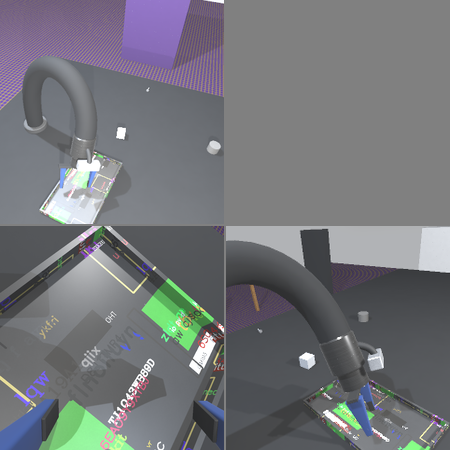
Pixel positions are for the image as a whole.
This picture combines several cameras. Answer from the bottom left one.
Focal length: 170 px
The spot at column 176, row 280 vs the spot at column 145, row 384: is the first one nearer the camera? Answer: No.
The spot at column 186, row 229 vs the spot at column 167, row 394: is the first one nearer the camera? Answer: No.
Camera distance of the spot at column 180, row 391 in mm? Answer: 135 millimeters.
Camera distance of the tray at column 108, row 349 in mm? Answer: 127 millimeters.
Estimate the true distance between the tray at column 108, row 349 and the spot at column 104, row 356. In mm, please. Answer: 6 millimeters.
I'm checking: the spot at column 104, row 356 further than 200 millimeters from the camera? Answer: No.
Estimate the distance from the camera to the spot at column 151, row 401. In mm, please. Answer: 126 millimeters.
